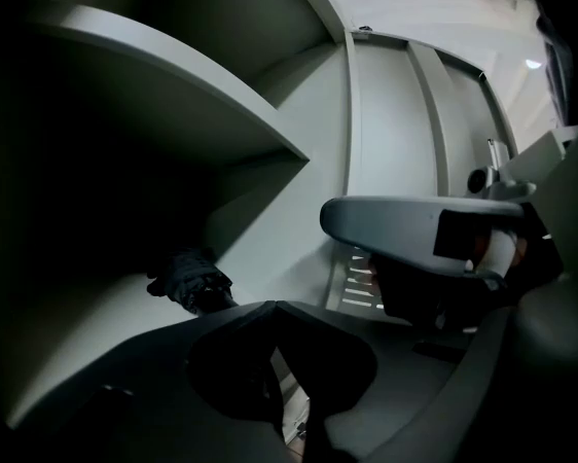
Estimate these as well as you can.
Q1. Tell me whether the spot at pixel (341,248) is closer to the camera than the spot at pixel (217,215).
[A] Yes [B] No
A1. [A] Yes

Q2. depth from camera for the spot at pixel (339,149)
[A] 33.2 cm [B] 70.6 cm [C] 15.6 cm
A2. [C] 15.6 cm

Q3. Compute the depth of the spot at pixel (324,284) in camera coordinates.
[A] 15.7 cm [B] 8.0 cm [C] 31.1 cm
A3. [A] 15.7 cm

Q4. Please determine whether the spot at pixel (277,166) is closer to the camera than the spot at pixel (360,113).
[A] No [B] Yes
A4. [A] No

